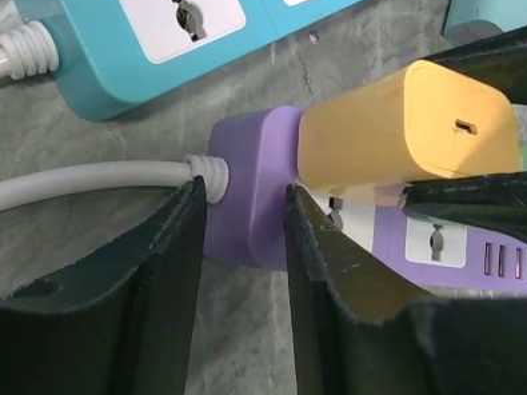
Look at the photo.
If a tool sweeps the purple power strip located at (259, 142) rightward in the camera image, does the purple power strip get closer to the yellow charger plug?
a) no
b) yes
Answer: b
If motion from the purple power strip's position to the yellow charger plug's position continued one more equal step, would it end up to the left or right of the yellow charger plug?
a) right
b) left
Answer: a
